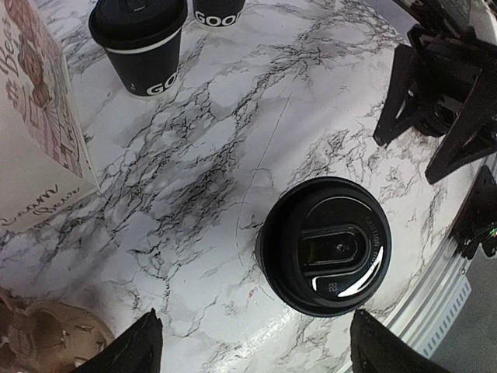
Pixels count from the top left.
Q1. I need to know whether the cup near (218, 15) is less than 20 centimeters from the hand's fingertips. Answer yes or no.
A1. No

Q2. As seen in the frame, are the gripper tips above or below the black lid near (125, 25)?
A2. The gripper tips appear below the black lid near (125, 25) in the frame.

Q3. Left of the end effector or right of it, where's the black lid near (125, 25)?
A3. From what I can see, left.

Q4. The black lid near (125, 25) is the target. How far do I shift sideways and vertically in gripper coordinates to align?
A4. Move the gripper 9.9 centimeters left and 13.8 centimeters up.

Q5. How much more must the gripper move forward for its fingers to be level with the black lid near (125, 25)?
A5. Estimated 13.2 centimeters.

